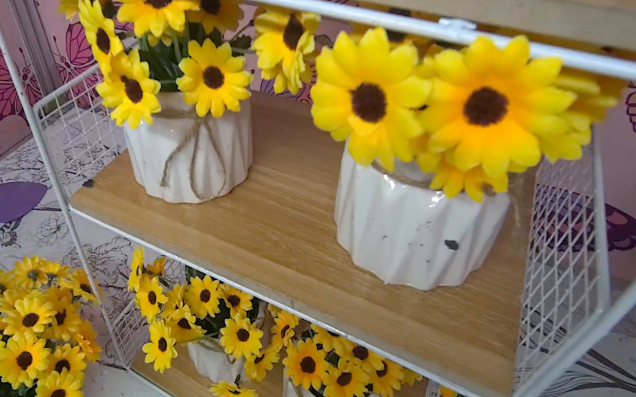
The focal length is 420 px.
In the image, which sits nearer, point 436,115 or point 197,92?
point 436,115

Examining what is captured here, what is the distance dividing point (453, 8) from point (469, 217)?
0.371 ft

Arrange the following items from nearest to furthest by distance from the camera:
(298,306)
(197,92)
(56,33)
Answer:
1. (197,92)
2. (298,306)
3. (56,33)

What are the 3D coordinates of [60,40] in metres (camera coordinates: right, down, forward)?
(-0.509, -0.292, 0.768)

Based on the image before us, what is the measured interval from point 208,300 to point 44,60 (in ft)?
2.341

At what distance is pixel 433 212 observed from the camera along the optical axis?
217 mm

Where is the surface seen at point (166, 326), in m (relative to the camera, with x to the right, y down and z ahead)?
(-0.123, 0.096, 0.323)

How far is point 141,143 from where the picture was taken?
256 millimetres

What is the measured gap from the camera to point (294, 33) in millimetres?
175

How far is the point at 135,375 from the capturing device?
436 mm

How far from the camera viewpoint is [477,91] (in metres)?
0.137

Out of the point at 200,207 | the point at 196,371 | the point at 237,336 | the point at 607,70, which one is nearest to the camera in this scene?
the point at 607,70

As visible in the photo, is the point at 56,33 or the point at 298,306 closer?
the point at 298,306

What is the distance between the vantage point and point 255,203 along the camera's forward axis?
0.290 m

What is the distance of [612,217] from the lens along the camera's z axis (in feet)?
1.962

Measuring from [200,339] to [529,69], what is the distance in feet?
1.032

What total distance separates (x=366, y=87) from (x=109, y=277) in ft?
1.666

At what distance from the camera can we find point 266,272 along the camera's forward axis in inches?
9.84

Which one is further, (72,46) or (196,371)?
(72,46)

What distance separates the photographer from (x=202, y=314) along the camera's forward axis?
366 millimetres

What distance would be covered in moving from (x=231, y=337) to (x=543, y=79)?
0.962ft

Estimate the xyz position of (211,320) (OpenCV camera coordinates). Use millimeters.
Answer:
(-99, 105, 376)

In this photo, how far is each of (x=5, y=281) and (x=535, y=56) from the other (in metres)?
0.415
